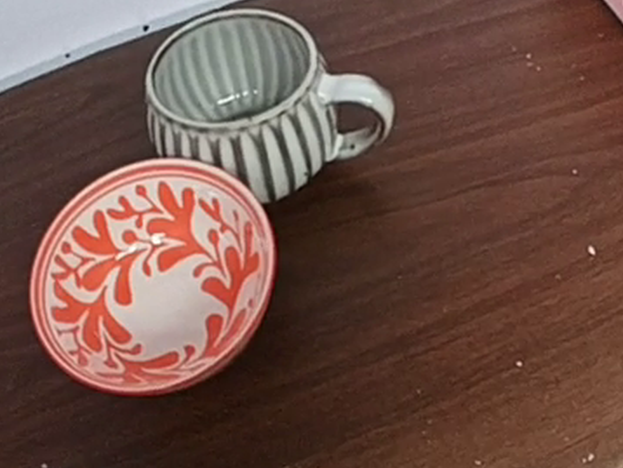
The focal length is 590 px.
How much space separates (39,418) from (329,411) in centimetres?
15.1

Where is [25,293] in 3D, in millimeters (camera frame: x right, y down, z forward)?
(-166, 35, 313)

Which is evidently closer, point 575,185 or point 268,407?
point 268,407

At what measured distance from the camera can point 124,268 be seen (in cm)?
29.1

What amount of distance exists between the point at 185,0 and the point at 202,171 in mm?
246

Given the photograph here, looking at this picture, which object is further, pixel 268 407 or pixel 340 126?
pixel 340 126

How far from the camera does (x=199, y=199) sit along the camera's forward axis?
283 millimetres

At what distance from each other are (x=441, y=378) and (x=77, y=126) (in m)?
0.285

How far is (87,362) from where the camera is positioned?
0.240m

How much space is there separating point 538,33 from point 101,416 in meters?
0.375

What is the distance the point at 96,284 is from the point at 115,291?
11mm

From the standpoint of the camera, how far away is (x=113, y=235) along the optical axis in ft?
0.942

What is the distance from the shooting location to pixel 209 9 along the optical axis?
43.5cm

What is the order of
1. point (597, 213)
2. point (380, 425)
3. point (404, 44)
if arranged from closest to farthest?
point (380, 425) < point (597, 213) < point (404, 44)

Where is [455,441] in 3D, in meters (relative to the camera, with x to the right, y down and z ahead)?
(0.065, 0.095, 0.252)

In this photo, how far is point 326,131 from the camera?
0.294 metres

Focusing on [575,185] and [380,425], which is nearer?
[380,425]

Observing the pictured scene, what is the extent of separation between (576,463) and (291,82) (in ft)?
0.779

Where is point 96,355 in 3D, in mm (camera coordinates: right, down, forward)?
(-99, 56, 254)

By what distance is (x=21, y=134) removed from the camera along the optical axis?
0.380 m

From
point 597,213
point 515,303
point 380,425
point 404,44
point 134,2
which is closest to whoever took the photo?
point 380,425

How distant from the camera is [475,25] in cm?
39.3

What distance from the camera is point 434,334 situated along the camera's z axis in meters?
0.280
